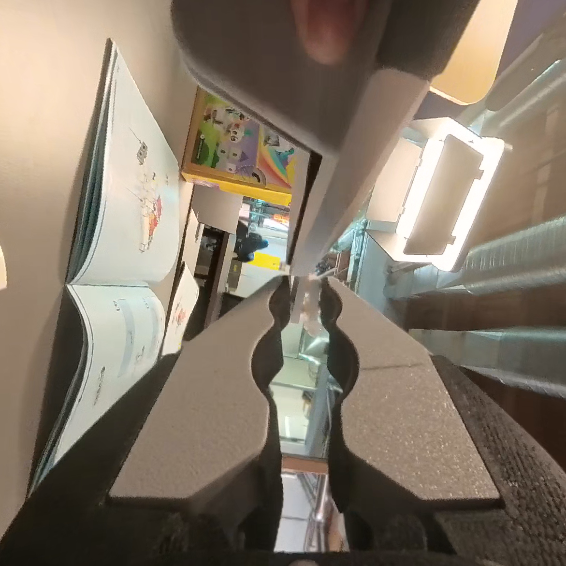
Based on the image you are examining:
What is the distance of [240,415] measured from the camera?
0.078 metres

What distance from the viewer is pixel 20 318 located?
0.173 meters

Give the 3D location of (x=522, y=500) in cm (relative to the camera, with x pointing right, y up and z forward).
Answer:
(3.9, -3.6, 5.8)

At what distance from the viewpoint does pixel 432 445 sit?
69 mm

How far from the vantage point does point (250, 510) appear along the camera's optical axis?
0.235ft

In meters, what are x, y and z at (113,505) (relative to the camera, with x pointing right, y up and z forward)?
(-0.028, -0.037, 0.062)

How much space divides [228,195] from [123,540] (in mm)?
616

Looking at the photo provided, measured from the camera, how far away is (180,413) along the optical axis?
3.12 inches

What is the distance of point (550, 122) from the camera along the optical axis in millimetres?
3370

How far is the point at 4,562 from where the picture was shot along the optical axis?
0.055 metres

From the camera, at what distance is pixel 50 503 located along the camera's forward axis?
0.208ft

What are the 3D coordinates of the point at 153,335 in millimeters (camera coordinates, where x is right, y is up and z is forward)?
(-112, -50, 345)

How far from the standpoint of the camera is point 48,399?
21.2cm
